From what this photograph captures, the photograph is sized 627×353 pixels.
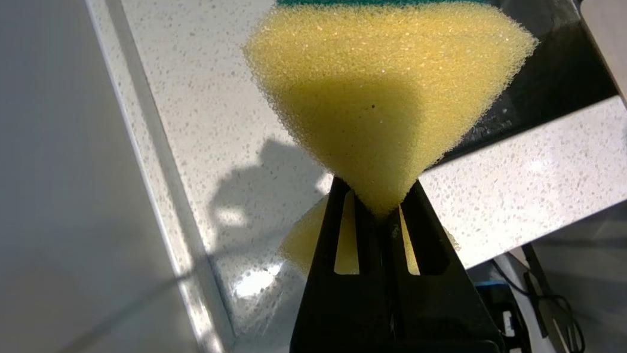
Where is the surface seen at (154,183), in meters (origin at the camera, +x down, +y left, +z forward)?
(0.005, 0.128, 0.327)

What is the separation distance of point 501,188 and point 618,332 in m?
0.834

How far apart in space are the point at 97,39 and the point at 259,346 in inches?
11.89

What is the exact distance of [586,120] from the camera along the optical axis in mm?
376

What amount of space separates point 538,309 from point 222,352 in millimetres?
1083

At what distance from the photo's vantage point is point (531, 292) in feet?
3.613

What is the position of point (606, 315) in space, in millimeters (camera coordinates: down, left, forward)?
(343, -724, 902)

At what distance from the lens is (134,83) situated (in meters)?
0.346

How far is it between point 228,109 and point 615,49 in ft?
1.355

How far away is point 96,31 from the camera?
34.5 cm

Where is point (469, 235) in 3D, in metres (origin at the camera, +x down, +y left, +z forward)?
(0.057, -0.150, 0.361)

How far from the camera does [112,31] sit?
347 millimetres

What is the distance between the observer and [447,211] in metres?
0.364

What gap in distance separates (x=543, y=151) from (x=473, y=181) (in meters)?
0.080

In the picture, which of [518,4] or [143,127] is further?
[518,4]

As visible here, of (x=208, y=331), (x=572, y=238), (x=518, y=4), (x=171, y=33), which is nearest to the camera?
(x=208, y=331)

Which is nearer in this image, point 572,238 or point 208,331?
point 208,331

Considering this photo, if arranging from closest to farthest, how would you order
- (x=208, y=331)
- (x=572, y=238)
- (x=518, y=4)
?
(x=208, y=331) → (x=518, y=4) → (x=572, y=238)

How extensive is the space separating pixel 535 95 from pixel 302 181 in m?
0.450

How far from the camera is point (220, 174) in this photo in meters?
0.372

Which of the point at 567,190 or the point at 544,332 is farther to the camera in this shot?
the point at 544,332

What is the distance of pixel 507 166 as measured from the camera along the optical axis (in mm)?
370

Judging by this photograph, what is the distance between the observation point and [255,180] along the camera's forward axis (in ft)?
1.217
